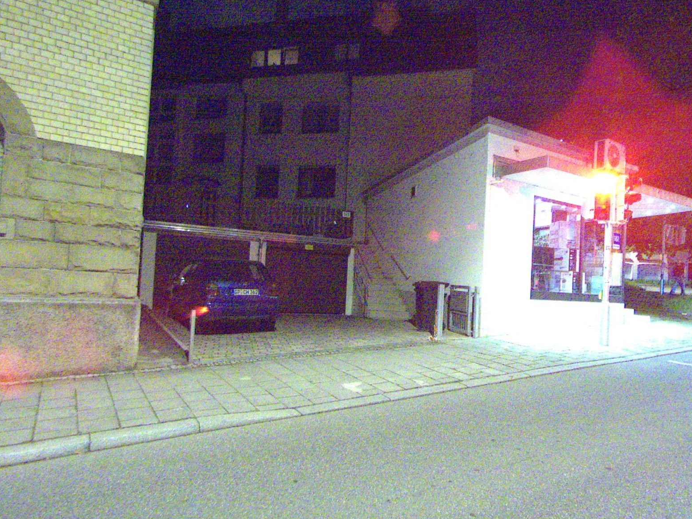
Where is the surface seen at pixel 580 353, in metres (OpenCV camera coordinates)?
(3.92, 1.51, 7.41)

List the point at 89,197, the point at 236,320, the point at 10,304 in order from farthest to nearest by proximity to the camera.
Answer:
the point at 236,320 → the point at 89,197 → the point at 10,304

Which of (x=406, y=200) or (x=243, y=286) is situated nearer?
(x=243, y=286)

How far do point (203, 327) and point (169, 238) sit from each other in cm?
431

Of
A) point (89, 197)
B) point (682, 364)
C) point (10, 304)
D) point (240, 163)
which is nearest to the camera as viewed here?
point (10, 304)

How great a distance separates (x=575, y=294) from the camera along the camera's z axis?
35.0 feet

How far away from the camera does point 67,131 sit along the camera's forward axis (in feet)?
17.0

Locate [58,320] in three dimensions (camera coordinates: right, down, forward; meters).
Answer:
(-3.40, 0.69, 5.12)

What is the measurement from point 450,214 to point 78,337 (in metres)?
7.83

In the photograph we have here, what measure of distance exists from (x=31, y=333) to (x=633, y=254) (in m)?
55.5

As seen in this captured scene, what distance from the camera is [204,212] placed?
40.1ft

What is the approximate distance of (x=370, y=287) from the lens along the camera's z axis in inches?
511

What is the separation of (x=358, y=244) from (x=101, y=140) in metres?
11.4

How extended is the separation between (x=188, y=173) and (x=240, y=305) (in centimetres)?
1311

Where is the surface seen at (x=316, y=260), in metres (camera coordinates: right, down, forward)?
(-0.91, 0.04, 13.52)

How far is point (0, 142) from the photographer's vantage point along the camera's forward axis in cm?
489

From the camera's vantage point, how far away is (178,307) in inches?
364

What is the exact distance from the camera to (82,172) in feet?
17.2

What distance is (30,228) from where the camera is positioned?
498 cm

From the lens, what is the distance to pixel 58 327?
200 inches

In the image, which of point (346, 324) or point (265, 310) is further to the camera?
point (346, 324)

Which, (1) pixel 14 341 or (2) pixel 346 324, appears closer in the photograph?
(1) pixel 14 341

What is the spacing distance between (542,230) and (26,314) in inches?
463
